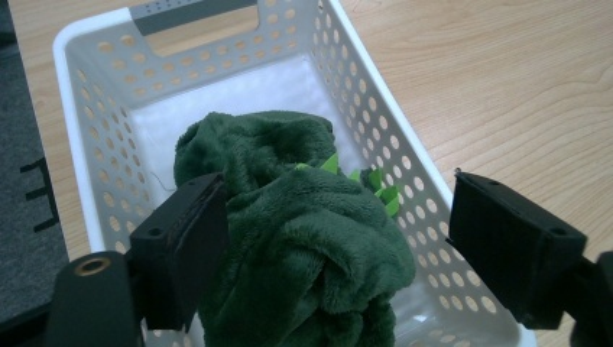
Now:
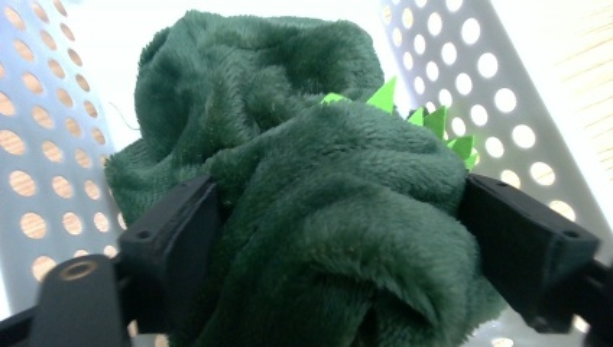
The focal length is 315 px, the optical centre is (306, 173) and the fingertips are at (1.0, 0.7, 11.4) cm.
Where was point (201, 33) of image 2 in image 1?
[219, 127]
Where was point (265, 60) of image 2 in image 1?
[260, 142]
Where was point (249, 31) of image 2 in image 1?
[250, 125]
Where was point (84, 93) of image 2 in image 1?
[137, 167]
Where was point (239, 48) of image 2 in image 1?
[243, 135]
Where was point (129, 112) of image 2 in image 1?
[165, 178]
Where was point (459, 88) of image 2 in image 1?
[385, 155]
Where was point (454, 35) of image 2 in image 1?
[376, 124]
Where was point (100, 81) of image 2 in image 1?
[145, 158]
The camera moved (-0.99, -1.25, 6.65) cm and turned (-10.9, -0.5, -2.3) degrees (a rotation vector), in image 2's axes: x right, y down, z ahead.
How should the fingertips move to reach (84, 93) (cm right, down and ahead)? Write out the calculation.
In image 1: (137, 167)
Lens distortion: small
With the camera's turn undone = (137, 167) rotated by (10.9, 0.5, 2.3) degrees = (138, 99)
Disparity in x = 138 - 84 = 54 px
Pixels from centre = 138 - 306 = -168 px
Depth = (focal length * move right - pixels from centre * move ahead) / disparity = (315 * (-0.99) - (-168) * 6.65) / 54 = (-311.85 - (-1117.2)) / 54 = 805.35 / 54 = 14.9 cm
Right of the camera ≈ -10.6 cm
Down from the camera ≈ -3.9 cm
From the fingertips = (right, down, depth) - fingertips = (-10.6, -3.9, 14.9) - (1.0, 0.7, 11.4) = (-11.6, -4.6, 3.5) cm
Is that point where the fingertips would close? no
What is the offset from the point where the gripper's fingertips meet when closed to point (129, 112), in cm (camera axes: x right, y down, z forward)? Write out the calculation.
In image 1: (165, 178)
Lens distortion: small
With the camera's turn undone = (165, 178) rotated by (10.9, 0.5, 2.3) degrees = (167, 112)
Disparity in x = 167 - 129 = 38 px
Pixels from centre = 167 - 306 = -139 px
Depth = (focal length * move right - pixels from centre * move ahead) / disparity = (315 * (-0.99) - (-139) * 6.65) / 38 = (-311.85 - (-924.35)) / 38 = 612.5 / 38 = 16.1 cm
Right of the camera ≈ -9.2 cm
Down from the camera ≈ -3.2 cm
From the fingertips = (right, down, depth) - fingertips = (-9.2, -3.2, 16.1) - (1.0, 0.7, 11.4) = (-10.2, -3.9, 4.7) cm
Is that point where the fingertips would close? no
